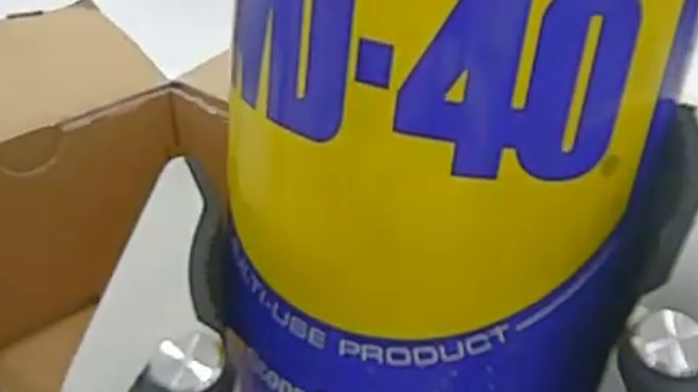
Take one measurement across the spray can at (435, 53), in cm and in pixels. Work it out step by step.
Actual size ~ 5.6 cm
Opposite edges: (234, 35), (683, 77)
Size in pixels = sqrt((683 - 234)**2 + (77 - 35)**2) = 451 px
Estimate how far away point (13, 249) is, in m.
0.54
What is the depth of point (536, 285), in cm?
9.6
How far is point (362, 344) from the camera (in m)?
0.10
